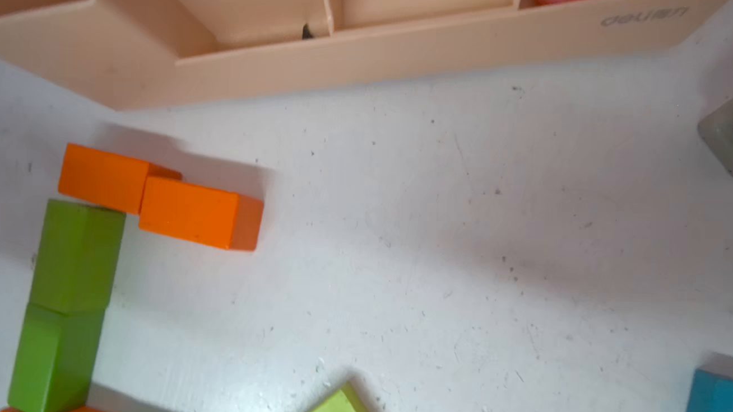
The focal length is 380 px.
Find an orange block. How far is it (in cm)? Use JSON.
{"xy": [103, 178], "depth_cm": 21.8}
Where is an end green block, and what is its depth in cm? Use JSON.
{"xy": [81, 230], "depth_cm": 22.2}
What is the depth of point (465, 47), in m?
0.18
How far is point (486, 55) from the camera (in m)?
0.19
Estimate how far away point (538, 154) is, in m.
0.20
